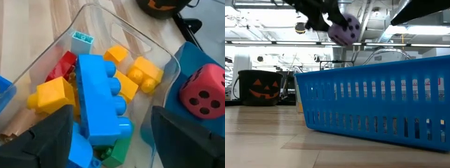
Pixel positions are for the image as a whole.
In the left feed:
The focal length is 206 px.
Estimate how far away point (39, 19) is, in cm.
39.9
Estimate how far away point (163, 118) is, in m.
0.09
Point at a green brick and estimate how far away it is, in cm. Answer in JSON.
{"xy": [114, 153], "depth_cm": 26.2}
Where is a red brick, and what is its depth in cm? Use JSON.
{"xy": [60, 66], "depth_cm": 30.0}
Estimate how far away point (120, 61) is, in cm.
38.3
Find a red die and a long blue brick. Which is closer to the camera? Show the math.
Red die: pixel (209, 92), depth ≈ 37.4 cm
Long blue brick: pixel (99, 97), depth ≈ 26.5 cm
Compare the depths: 26.5 < 37.4
Answer: long blue brick
